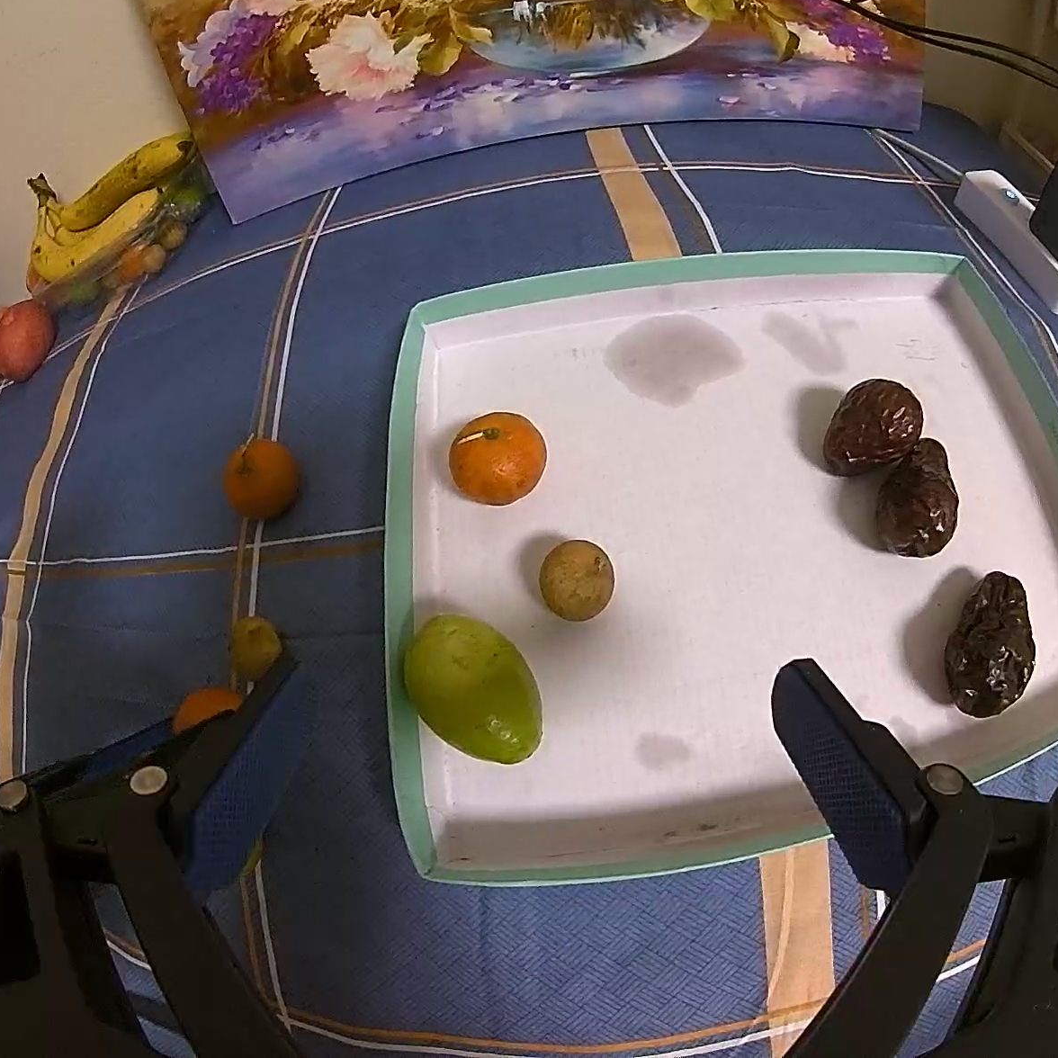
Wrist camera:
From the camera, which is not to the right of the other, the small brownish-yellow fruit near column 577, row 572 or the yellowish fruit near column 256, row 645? The yellowish fruit
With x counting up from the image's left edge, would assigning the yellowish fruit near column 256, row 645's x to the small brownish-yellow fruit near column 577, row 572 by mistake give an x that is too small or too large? Too small
